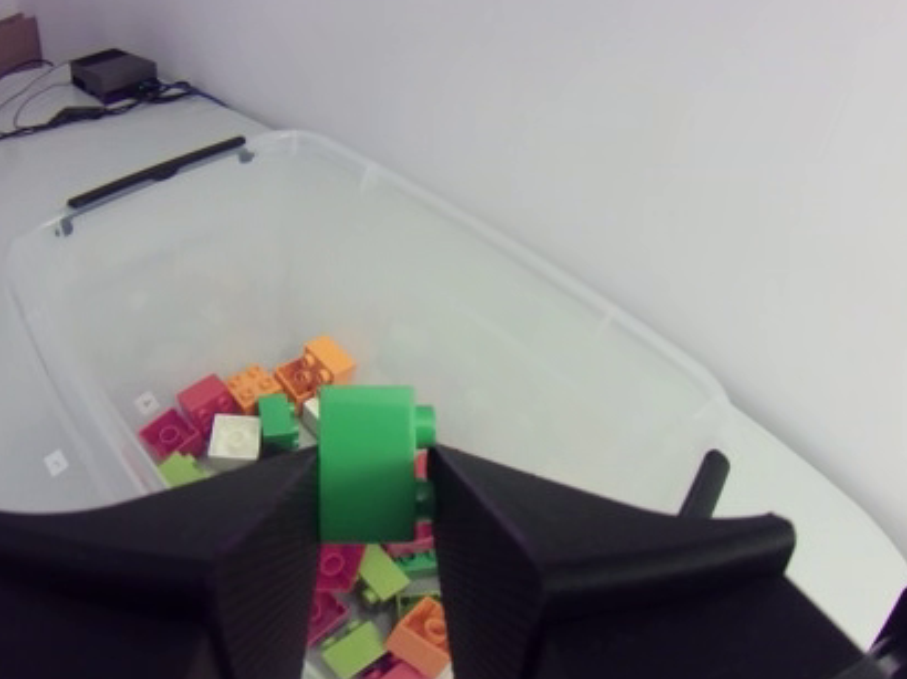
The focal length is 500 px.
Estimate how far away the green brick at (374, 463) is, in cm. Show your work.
Actual span ≈ 3.3 cm
Endpoints: (374, 385), (374, 545)
Span in pixels = 545 - 385 = 160 px
Distance from the camera = focal length * actual span / span in pixels = 500 * 3.3 / 160 = 10.3 cm
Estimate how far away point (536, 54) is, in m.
0.406
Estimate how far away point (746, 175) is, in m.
0.326
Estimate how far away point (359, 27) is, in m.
0.519
